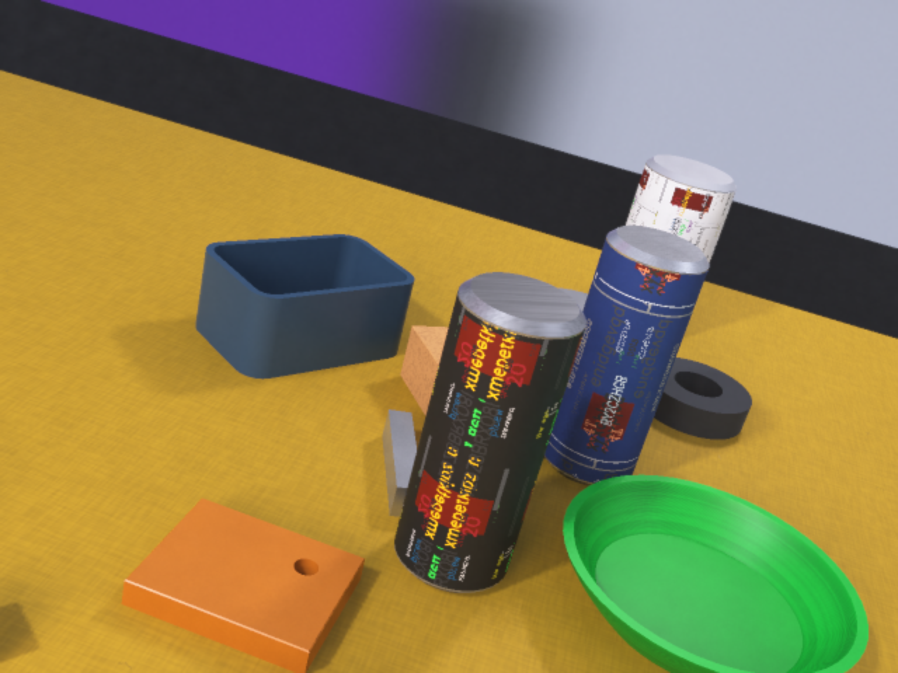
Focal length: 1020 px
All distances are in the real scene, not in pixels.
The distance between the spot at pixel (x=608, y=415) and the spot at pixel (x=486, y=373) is 0.148 metres.
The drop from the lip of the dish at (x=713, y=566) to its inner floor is 0.021 metres.
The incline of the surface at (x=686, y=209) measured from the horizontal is 90°.
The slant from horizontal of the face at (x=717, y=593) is 0°.
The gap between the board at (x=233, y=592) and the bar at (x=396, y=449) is 0.050 metres.
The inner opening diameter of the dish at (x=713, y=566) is 0.130 metres.
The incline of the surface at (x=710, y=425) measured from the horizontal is 90°.
